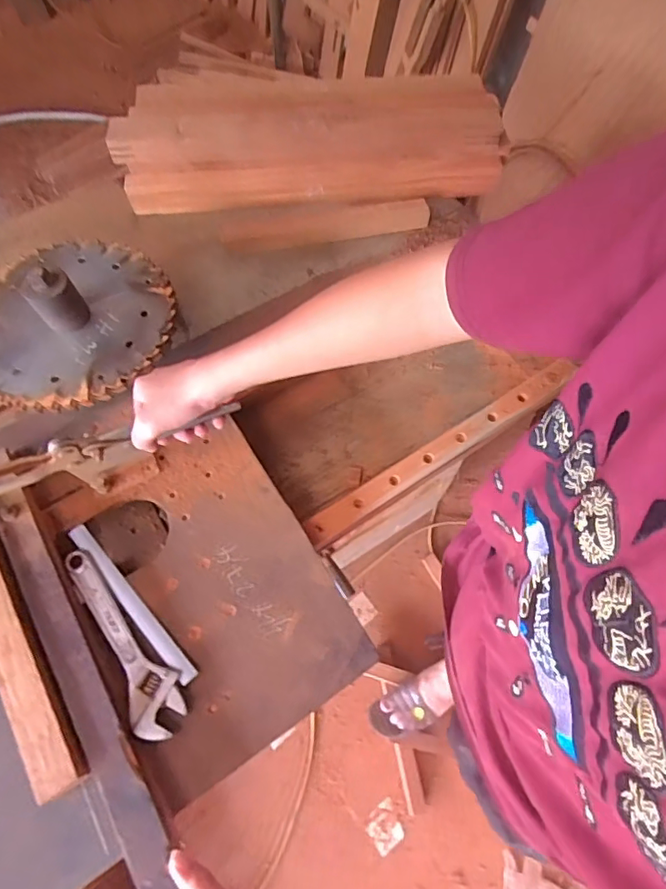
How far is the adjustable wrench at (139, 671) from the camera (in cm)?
50.1
